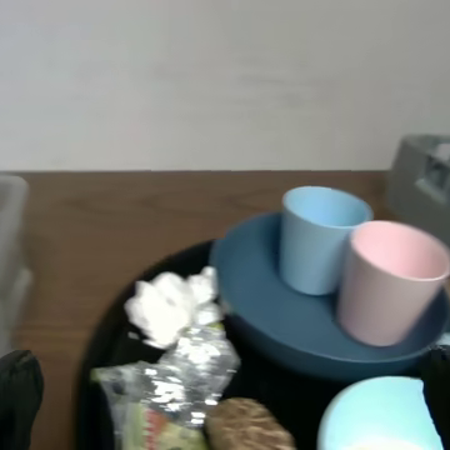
Operator: How much approach distance remains between the fingertips and the pink cup near (388, 293)? No need to be exact. Write numbers in words.
Robot: One hundred sixty-eight millimetres
Operator: Question for the scene: gripper goes 600 millimetres ahead in its facing direction — is the pale blue cup near (324, 211) still beyond it? (Y/N)
Robot: N
Operator: The pink cup near (388, 293): left or right of the hand?
Robot: Right
